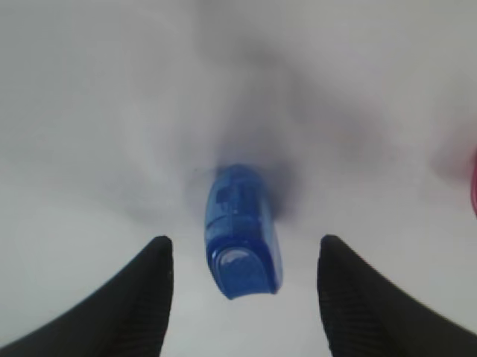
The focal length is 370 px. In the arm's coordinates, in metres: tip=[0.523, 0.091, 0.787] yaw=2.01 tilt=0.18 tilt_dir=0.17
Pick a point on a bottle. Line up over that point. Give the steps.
Bottle: pixel (242, 251)
Spot straight below the gripper: (245, 262)
Error right in the image ≈ 0.000 m
Error up in the image ≈ 0.019 m
Image right, in the arm's axes = (cos(yaw), sin(yaw)) = (cos(2.01), sin(2.01)) = (-0.425, 0.905)
Image up, in the arm's axes = (-sin(yaw), cos(yaw)) = (-0.905, -0.425)
Move = error right × image right + error up × image up = 0.000 × (-0.425, 0.905) + 0.019 × (-0.905, -0.425) = (-0.017, -0.008) m
Target = tip + move = (0.523, 0.091) + (-0.017, -0.008) = (0.506, 0.083) m
Distance to move = √((-0.017)² + (-0.008)²) = 0.019 m
Lined up before the move (within 0.02 m)? 0.019 < 0.02, so yes
